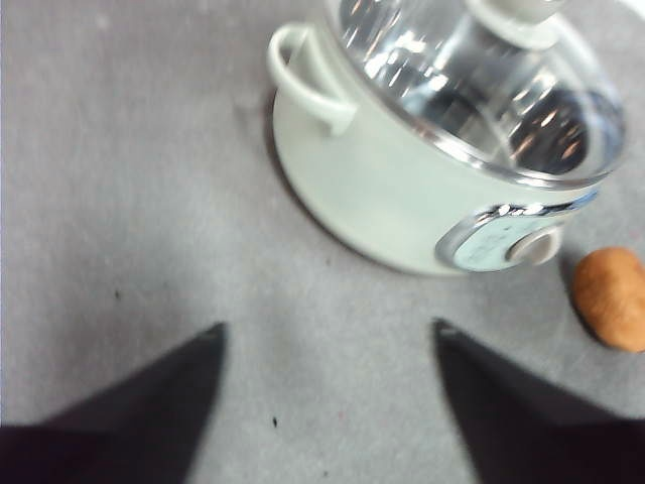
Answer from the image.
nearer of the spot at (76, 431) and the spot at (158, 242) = the spot at (76, 431)
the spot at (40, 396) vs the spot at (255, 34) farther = the spot at (255, 34)
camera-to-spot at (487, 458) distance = 3.9 inches
